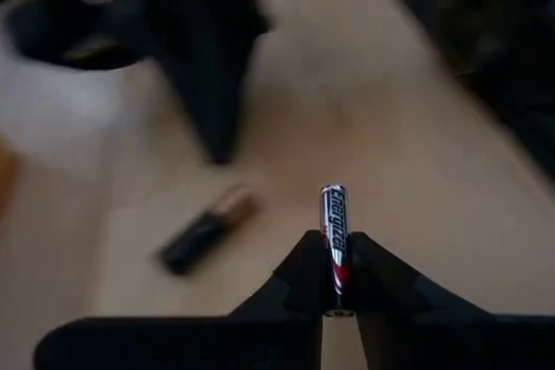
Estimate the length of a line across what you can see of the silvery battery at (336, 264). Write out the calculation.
Physical size: about 4.0 cm
Edges: (333, 185), (339, 316)
Size in the image = sqrt((339 - 333)^2 + (316 - 185)^2) = 131 px
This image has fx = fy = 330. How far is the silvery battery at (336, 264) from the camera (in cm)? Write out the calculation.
Distance from the camera = focal length * physical size / size in the image = 330 * 4.0 / 131 = 10.1 cm
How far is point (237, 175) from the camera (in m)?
0.170
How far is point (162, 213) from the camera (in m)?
0.169
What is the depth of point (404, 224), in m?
0.133
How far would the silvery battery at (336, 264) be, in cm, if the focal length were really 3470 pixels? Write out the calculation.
Distance from the camera = focal length * physical size / size in the image = 3470 * 4.0 / 131 = 106.0 cm
